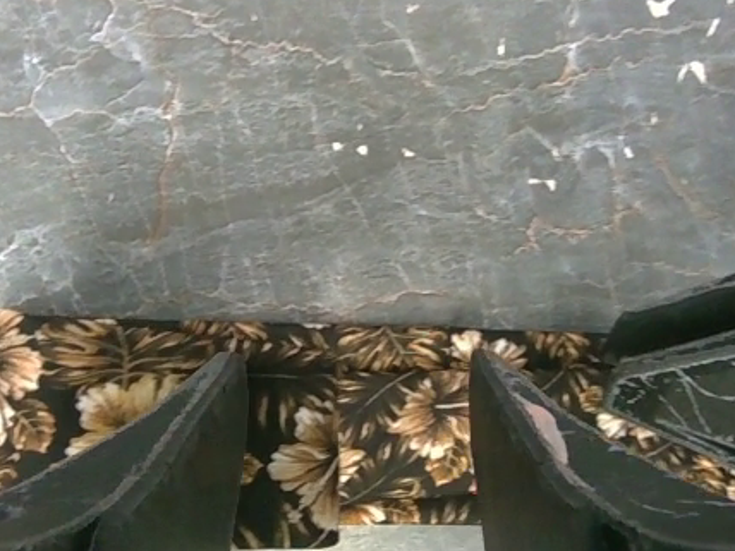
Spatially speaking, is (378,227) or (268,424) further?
(378,227)

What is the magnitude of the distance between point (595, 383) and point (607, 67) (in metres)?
0.100

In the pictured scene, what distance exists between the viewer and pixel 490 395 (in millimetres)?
121

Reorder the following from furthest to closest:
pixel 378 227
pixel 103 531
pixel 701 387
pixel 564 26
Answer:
1. pixel 564 26
2. pixel 378 227
3. pixel 701 387
4. pixel 103 531

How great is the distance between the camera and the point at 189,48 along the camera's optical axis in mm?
192

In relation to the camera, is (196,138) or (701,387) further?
(196,138)

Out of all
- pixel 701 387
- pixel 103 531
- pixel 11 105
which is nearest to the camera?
pixel 103 531

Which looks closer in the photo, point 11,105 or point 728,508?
point 728,508

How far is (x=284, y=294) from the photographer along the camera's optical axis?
196mm

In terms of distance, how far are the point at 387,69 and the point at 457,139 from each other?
2.9 cm

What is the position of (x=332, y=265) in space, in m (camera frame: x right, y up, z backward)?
(-0.010, 0.003, -0.201)

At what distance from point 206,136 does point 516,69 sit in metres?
0.096

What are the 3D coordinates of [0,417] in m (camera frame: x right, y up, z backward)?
(-0.070, -0.027, -0.140)

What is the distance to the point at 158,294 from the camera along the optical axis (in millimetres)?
186

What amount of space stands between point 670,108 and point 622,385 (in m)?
0.121

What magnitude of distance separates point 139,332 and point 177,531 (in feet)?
0.225

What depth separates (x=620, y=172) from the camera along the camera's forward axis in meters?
0.235

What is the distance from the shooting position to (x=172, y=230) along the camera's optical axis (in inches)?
7.39

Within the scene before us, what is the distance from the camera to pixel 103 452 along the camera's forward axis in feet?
0.308

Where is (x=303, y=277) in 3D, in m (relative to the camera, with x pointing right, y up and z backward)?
(-0.017, 0.000, -0.198)

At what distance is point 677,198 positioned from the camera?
0.794 feet

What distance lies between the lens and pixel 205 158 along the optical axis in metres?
0.191

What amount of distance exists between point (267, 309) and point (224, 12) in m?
0.079
